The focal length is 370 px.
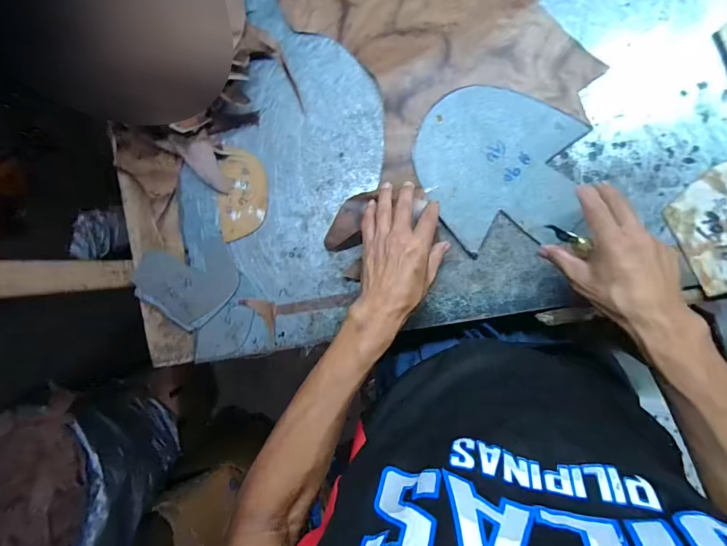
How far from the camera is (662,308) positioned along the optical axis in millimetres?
326

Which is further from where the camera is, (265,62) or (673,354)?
(265,62)

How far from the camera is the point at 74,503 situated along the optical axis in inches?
36.61

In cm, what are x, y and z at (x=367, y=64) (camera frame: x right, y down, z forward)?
(0.6, -27.7, 48.7)

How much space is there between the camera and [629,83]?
0.452 metres

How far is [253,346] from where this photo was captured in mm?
512

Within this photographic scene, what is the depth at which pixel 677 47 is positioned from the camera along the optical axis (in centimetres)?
44.4

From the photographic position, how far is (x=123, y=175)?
53.3 cm

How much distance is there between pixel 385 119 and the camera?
19.21 inches

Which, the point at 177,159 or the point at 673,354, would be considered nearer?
the point at 673,354

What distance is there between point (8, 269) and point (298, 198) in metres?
0.323

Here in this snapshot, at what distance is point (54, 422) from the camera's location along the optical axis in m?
0.920

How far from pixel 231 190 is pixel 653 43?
567 millimetres

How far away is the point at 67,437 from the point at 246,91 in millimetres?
971

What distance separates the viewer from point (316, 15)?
0.497 meters

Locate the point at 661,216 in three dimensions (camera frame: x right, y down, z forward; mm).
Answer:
(358, -67, 441)

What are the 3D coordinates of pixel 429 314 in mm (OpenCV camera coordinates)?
(86, 54, 478)

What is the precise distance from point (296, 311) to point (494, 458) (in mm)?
314

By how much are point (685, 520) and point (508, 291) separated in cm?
28.1

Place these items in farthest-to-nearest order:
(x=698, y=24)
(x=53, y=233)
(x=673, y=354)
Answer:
(x=53, y=233), (x=698, y=24), (x=673, y=354)

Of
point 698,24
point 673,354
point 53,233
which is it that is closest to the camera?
point 673,354

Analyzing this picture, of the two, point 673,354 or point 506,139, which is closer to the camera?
point 673,354

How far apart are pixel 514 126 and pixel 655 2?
0.729ft
